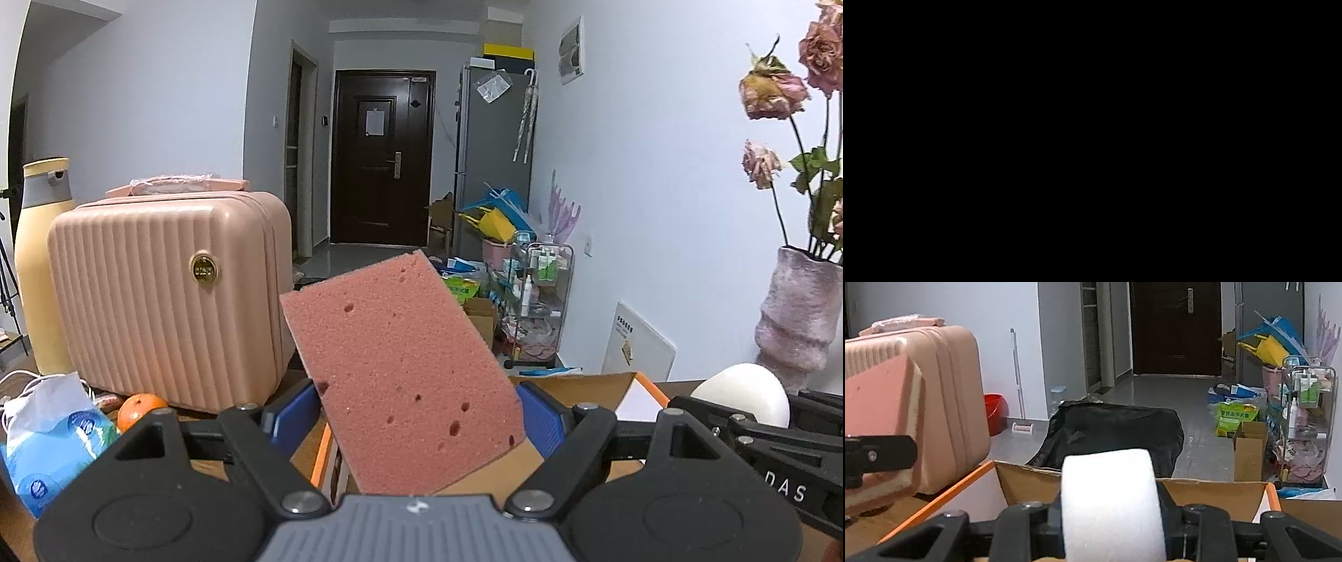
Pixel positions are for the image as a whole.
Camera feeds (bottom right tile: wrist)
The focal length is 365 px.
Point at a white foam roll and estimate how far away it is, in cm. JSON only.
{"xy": [1108, 486], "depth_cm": 9.9}
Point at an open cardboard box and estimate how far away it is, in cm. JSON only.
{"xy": [1211, 492], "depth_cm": 36.4}
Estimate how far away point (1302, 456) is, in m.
1.78
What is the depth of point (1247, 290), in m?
2.59
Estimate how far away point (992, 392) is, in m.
3.04
